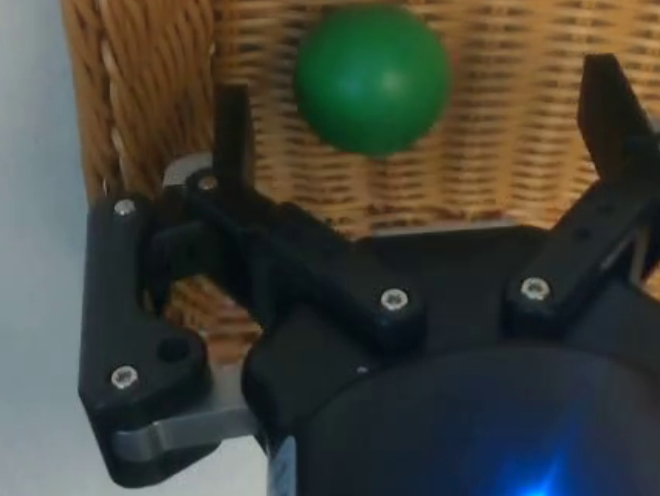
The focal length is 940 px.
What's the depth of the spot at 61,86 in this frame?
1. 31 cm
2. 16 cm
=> 1
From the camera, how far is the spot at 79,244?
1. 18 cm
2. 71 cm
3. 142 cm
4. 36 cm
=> 4
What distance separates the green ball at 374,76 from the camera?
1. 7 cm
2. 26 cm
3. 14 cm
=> 2
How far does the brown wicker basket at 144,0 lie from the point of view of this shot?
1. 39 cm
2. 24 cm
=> 2
